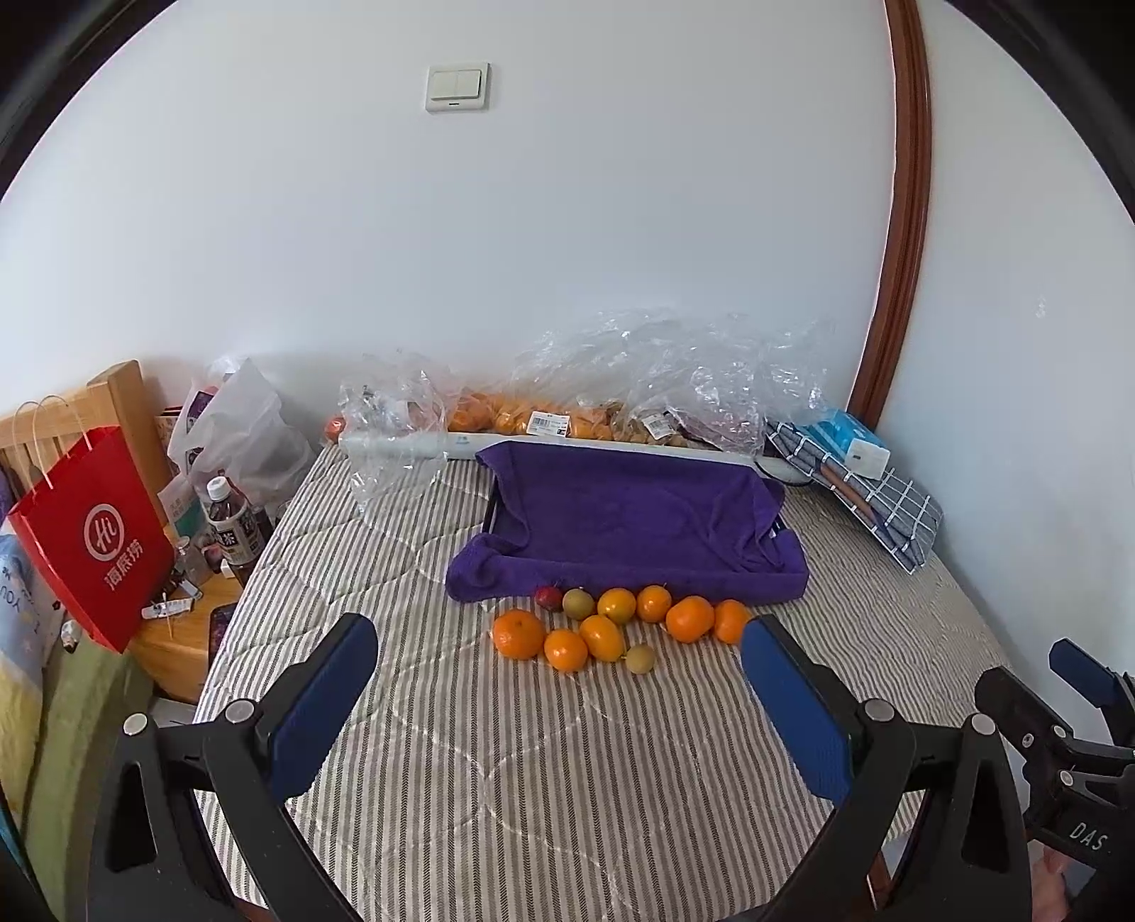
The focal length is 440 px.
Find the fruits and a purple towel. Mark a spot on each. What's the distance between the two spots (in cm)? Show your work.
Fruits: at (610, 632), depth ≈ 33.2 cm
Purple towel: at (632, 529), depth ≈ 47.0 cm
Difference across the image ≈ 8.1 cm
Depth difference = 47.0 − 33.2 = 13.8 cm
Straight-line distance = √(difference across the image² + depth difference²) = √(8.1² + 13.8²) = 16.0 cm
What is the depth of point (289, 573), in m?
0.372
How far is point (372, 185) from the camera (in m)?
0.474
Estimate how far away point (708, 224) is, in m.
0.553
